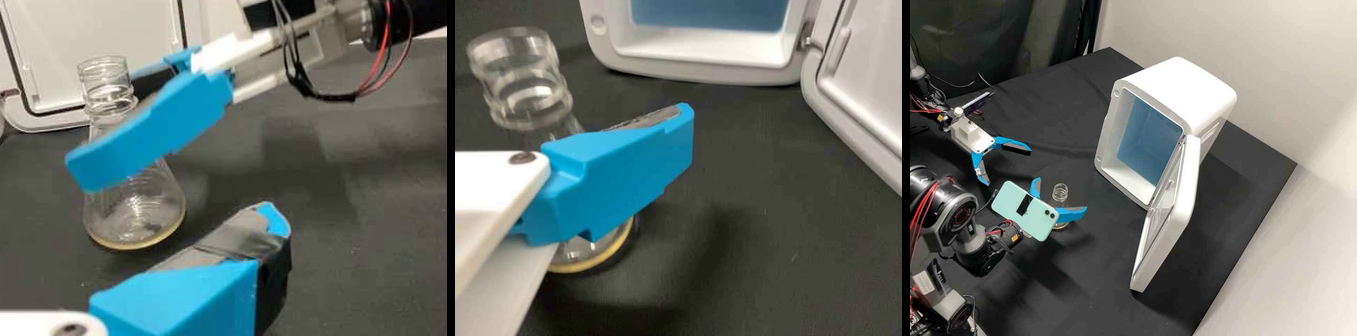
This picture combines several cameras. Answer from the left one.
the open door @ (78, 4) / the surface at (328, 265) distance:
418 mm
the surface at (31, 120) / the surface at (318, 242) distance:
402 mm
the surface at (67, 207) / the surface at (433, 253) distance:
293 mm
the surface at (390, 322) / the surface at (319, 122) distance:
290 mm
